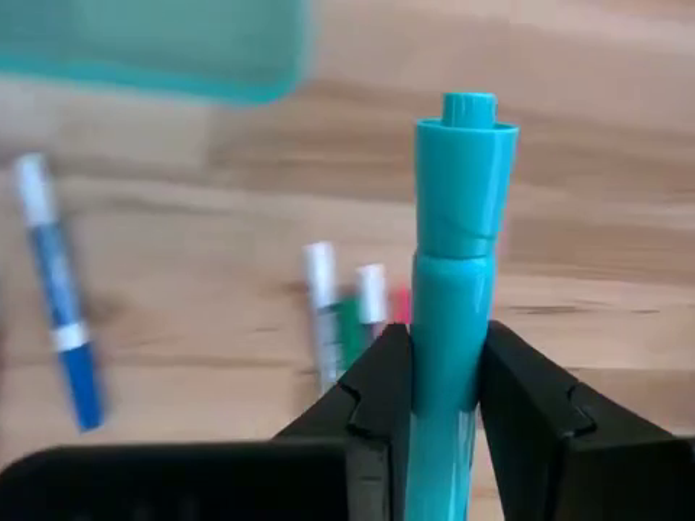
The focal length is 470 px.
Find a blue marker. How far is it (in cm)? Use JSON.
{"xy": [35, 187], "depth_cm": 20.0}
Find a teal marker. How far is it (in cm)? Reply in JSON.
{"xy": [466, 143], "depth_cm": 7.7}
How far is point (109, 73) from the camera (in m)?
0.20
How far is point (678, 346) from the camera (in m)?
0.29
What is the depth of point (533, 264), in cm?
25.4
